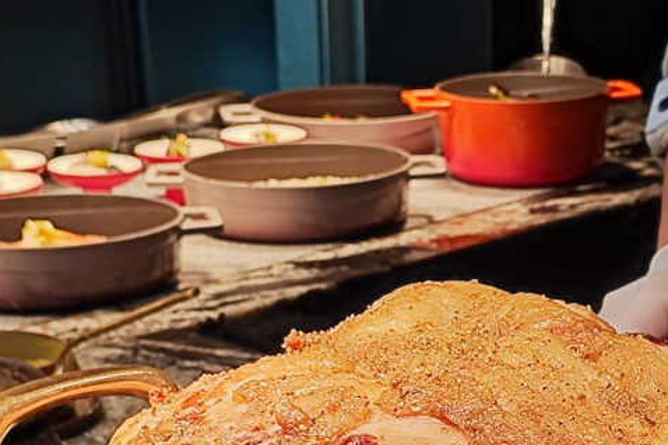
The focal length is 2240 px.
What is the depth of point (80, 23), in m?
2.287
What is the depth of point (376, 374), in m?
1.017
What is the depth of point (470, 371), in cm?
101.7
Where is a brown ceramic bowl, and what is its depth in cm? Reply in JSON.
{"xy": [49, 269], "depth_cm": 156.7}
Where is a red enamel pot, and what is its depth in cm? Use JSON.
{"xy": [523, 126], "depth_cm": 188.6}
